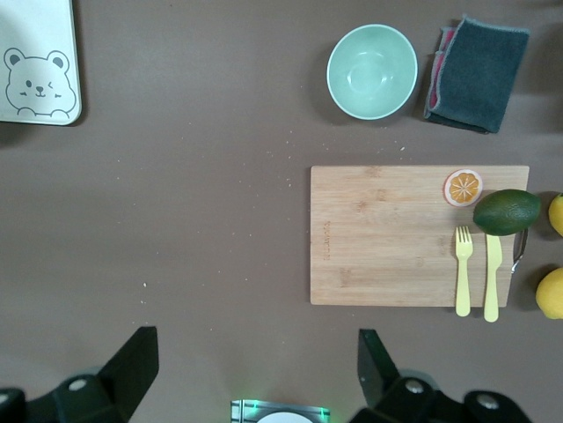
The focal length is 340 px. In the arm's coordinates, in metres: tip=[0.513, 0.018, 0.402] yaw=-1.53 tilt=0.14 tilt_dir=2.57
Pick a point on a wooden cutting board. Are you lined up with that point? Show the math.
Wooden cutting board: at (383, 222)
Going straight down, the gripper lands at: (294, 192)
Offset right in the picture ≈ 0.143 m
Offset up in the picture ≈ -0.045 m
Picture right, in the arm's axes = (cos(yaw), sin(yaw)) = (cos(-1.53), sin(-1.53)) = (0.041, -0.999)
Picture up, in the arm's axes = (-sin(yaw), cos(yaw)) = (0.999, 0.041)
Move = offset right × picture right + offset up × picture up = 0.143 × (0.041, -0.999) + (-0.045) × (0.999, 0.041) = (-0.039, -0.145) m
New position = tip + move = (0.513, 0.018) + (-0.039, -0.145) = (0.474, -0.127) m
Length of the move = √((-0.039)² + (-0.145)²) = 0.150 m
Lined up (within 0.02 m)? 0.150 ≥ 0.02, so no
